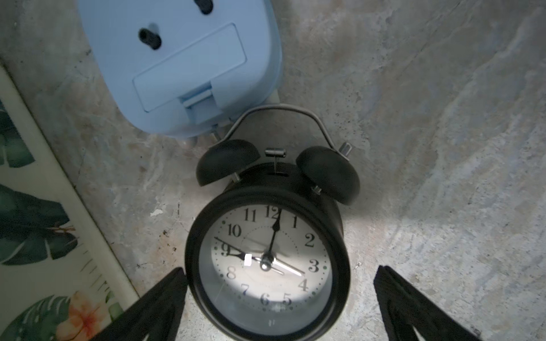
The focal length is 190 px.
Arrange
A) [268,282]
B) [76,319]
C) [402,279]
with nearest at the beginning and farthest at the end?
[402,279]
[268,282]
[76,319]

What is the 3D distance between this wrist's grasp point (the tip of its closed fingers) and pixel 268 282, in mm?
12

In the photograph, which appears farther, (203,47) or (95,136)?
(95,136)

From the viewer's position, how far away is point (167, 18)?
0.288ft

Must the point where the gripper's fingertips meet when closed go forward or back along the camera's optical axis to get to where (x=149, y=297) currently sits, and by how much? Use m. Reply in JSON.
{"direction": "back", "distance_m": 0.022}

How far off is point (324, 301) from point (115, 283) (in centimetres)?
16.4

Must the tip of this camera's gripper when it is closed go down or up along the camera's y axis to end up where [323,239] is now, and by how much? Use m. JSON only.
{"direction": "up", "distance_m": 0.021}

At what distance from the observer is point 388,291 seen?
8.7 cm

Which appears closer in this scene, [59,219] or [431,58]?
[431,58]

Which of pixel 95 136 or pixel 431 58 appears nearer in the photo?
pixel 431 58

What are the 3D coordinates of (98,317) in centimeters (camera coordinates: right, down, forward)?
(-12.8, 9.9, 13.6)

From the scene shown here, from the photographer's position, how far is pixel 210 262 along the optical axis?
102 mm

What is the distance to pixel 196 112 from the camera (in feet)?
0.319

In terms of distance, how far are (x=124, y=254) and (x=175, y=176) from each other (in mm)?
80

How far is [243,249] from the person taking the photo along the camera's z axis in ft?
0.330

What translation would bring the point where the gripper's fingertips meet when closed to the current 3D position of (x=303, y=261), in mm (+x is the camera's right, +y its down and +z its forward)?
(13, -7, 2)

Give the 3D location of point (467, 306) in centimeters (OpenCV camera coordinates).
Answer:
(12.6, 8.5, 12.6)

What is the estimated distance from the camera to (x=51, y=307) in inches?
4.66

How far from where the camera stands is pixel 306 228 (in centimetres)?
9.3

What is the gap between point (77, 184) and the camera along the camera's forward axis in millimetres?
151

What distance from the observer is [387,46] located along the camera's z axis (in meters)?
0.111

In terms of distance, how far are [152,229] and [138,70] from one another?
4.35 inches

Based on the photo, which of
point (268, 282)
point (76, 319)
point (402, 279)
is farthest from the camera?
point (76, 319)

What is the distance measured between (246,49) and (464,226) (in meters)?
0.160

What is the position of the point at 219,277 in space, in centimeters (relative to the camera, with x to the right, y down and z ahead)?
(-3.2, 5.5, 10.4)

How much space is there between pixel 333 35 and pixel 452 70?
0.070 meters

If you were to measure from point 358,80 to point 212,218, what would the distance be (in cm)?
11.0
